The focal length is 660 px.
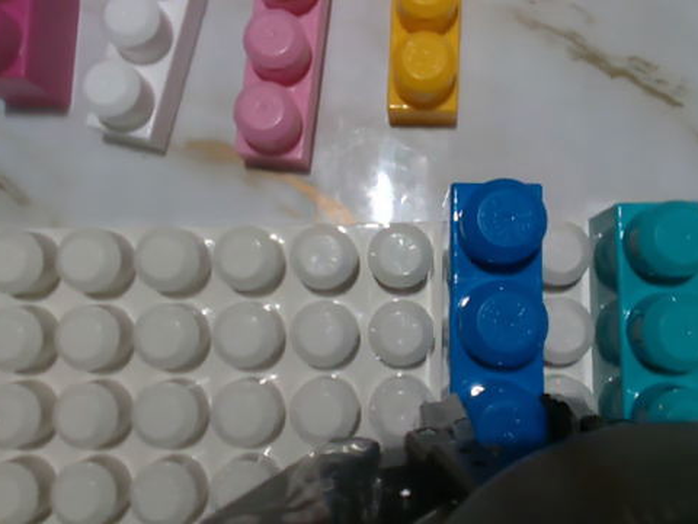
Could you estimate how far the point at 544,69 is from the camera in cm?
30.8

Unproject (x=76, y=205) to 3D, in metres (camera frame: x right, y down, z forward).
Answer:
(-0.128, -0.026, 0.320)

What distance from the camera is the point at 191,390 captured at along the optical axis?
0.276 m

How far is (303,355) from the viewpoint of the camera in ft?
0.886

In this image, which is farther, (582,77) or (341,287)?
(582,77)

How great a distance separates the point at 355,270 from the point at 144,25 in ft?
0.450

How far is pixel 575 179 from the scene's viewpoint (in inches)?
11.86

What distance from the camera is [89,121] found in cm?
30.4

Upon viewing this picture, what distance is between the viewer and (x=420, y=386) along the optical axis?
269 mm

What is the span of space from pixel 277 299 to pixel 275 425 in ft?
0.173

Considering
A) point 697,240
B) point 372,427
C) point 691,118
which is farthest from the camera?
point 691,118

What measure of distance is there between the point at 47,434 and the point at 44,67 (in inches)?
6.29

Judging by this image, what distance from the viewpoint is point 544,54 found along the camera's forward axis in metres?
0.308

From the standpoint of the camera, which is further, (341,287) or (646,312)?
(341,287)

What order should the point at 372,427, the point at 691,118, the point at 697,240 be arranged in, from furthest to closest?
the point at 691,118 > the point at 372,427 > the point at 697,240

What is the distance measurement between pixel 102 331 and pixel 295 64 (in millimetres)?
137

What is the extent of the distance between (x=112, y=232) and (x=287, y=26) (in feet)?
0.376

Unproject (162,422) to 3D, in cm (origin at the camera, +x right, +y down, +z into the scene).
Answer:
(-7.5, 6.5, 27.2)

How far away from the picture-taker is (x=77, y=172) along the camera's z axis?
32.1 centimetres

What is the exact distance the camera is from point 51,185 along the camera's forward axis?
322mm

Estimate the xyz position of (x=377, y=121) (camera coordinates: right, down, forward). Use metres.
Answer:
(0.013, -0.066, 0.312)

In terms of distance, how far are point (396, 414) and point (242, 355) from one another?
0.220 ft

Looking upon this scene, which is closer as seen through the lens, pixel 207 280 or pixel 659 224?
pixel 659 224
